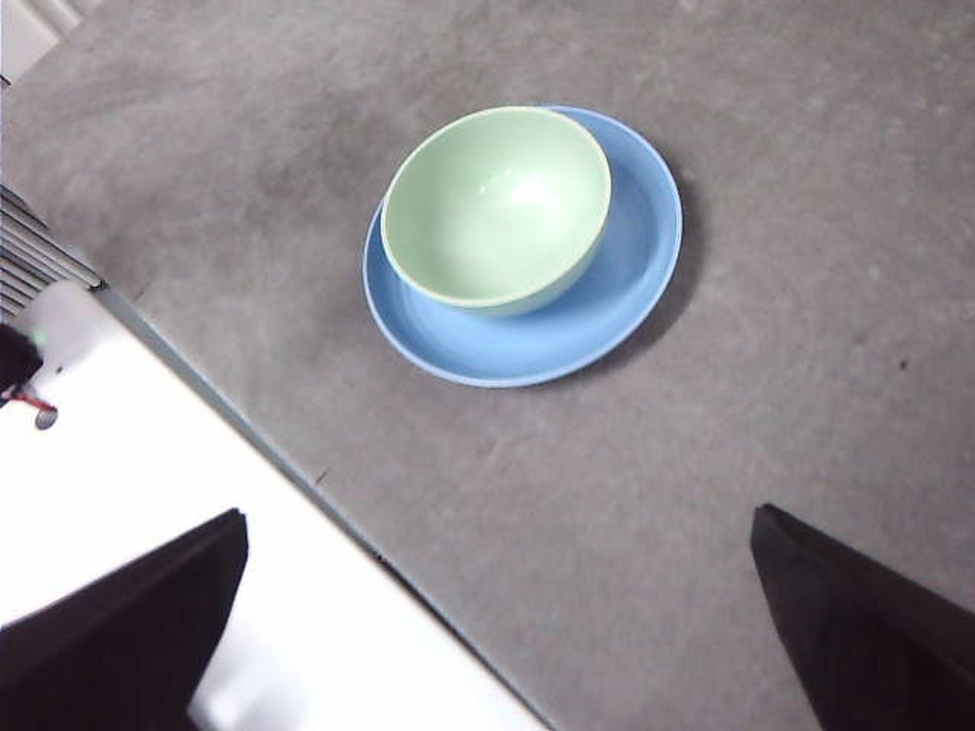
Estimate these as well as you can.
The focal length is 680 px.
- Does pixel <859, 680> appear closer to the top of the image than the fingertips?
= no
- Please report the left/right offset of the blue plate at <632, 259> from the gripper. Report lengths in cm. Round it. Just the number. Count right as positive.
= +8
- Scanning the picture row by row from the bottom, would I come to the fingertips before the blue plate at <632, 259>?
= yes
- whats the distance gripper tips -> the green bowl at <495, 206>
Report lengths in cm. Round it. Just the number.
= 35
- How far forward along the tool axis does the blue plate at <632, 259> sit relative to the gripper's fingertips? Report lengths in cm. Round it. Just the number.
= 30
